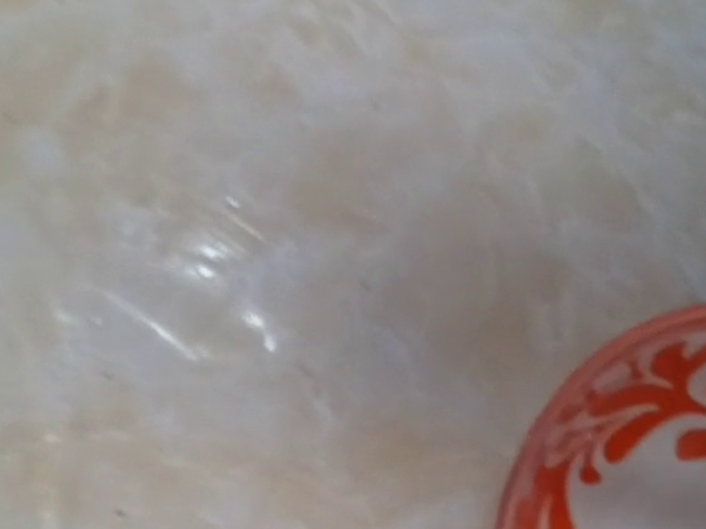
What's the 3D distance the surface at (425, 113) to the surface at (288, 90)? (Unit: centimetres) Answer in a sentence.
The distance of the surface at (425, 113) from the surface at (288, 90) is about 4.1 cm.
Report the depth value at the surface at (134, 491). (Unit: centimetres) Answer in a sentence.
The z-distance from the camera to the surface at (134, 491) is 21.9 cm.
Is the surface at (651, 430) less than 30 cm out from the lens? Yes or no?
Yes
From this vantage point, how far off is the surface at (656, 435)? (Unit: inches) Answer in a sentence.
The depth of the surface at (656, 435) is 8.4 in.
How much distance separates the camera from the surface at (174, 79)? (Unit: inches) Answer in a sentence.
The depth of the surface at (174, 79) is 9.6 in.
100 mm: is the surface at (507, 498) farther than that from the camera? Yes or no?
Yes
